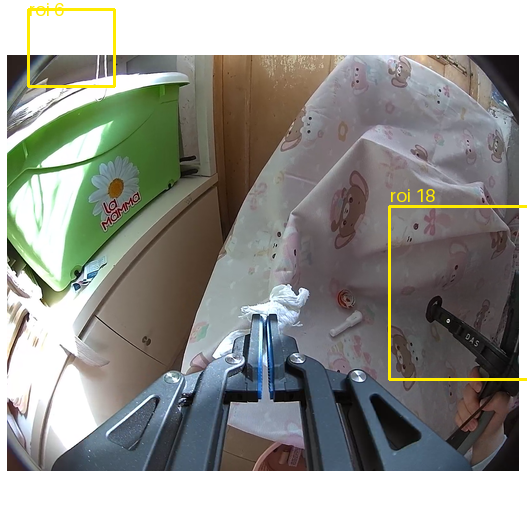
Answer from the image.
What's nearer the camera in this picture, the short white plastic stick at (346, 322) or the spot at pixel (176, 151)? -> The short white plastic stick at (346, 322)
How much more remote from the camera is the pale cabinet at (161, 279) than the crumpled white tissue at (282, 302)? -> About 25.3cm
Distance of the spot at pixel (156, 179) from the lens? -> About 34.1cm
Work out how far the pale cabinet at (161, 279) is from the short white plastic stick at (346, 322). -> About 36.8cm
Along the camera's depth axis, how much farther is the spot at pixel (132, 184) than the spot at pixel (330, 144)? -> About 4.1cm
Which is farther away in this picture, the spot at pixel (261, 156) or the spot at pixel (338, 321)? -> The spot at pixel (261, 156)
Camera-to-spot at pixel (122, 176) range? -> About 24.8cm
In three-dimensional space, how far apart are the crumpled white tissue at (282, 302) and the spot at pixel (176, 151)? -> About 42.5cm
